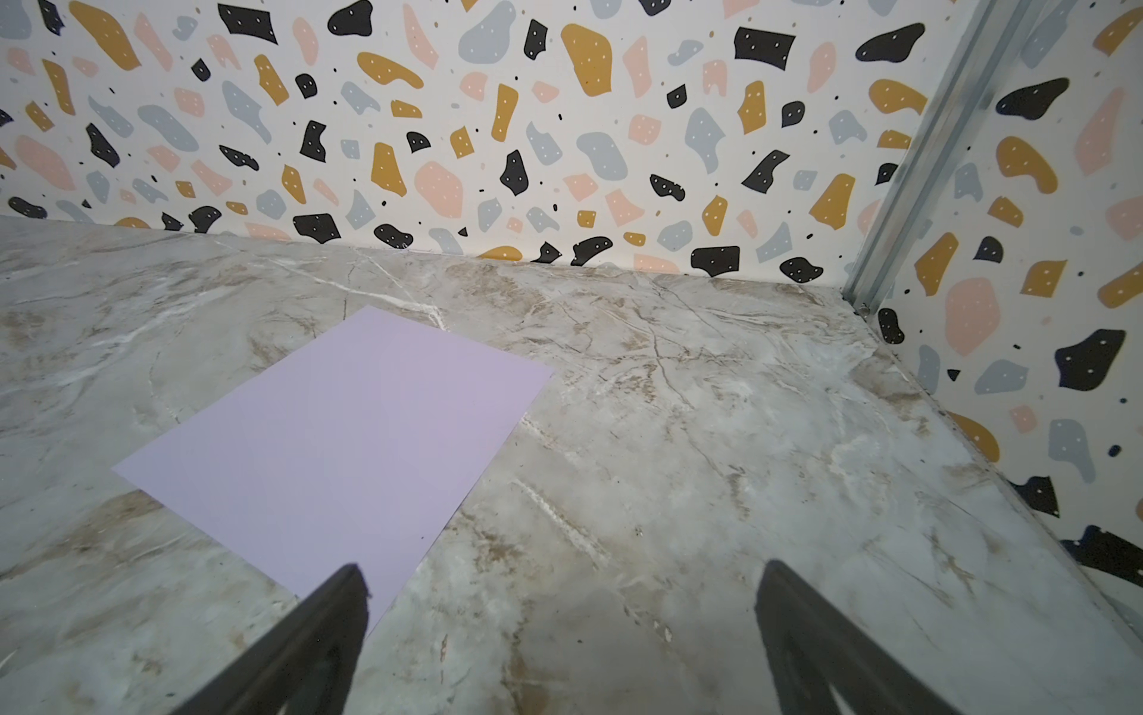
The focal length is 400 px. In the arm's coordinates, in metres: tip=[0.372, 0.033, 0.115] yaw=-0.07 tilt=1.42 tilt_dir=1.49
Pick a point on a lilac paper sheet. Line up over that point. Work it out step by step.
Lilac paper sheet: pixel (327, 468)
Where the gripper would land: below the image
Error right in the image ~ -0.134 m
Error up in the image ~ 0.114 m
Image right, in the arm's axes = (cos(yaw), sin(yaw)) = (cos(-0.07), sin(-0.07)) = (0.998, -0.070)
Image up, in the arm's axes = (-sin(yaw), cos(yaw)) = (0.070, 0.998)
Move = error right * image right + error up * image up = -0.134 * (0.998, -0.070) + 0.114 * (0.070, 0.998) = (-0.126, 0.123) m
Target = tip + move = (0.372, 0.033) + (-0.126, 0.123) = (0.246, 0.156) m
Length of the move = sqrt((-0.126)**2 + 0.123**2) = 0.176 m
Already lined up (within 0.02 m)? 0.176 >= 0.02, so no
